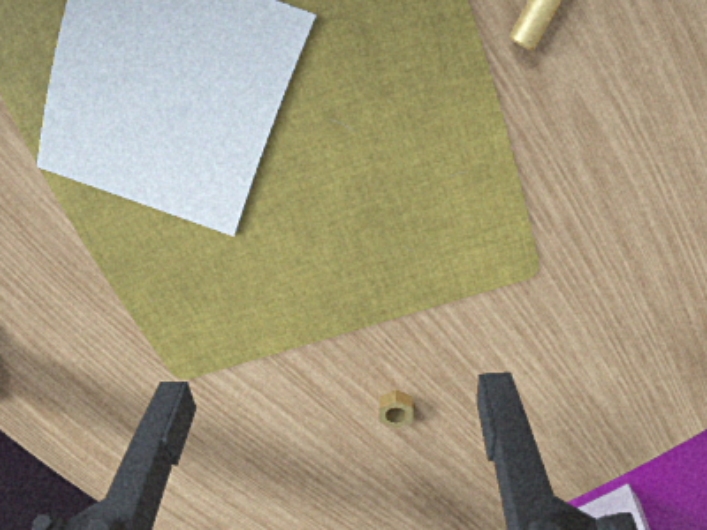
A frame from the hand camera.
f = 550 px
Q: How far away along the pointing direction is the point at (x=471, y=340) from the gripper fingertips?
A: Looks like 5.0 in.
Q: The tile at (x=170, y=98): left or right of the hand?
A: Pretty sure it's left.
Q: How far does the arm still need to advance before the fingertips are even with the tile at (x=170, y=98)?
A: Looks like 4.8 in.
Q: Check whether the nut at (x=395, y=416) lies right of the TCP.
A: Yep.
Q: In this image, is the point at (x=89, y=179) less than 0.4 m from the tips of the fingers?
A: Yep.
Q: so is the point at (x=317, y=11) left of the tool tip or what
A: Yep.
